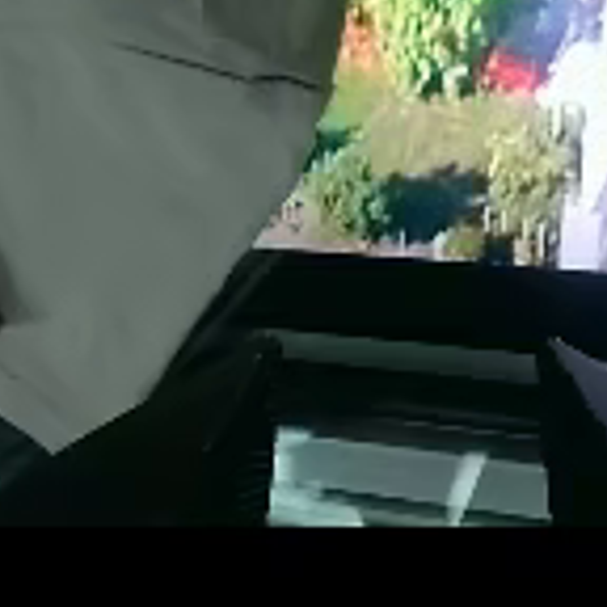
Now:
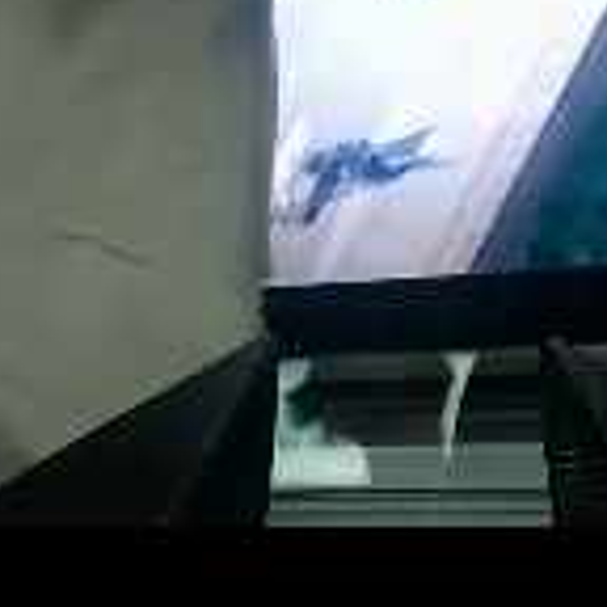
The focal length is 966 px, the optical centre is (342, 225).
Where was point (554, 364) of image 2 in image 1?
on the gripper
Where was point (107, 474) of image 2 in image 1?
on the gripper
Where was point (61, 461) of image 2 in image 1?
on the gripper
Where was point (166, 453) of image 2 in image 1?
on the gripper
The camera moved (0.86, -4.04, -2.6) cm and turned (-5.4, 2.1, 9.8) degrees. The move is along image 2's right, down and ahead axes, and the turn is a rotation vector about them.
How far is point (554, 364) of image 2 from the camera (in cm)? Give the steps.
In image 1: it moves with the camera, so can't triangulate
Depth ≈ 15.3 cm
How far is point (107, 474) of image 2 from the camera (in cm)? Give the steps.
In image 1: it moves with the camera, so can't triangulate
Depth ≈ 10.9 cm
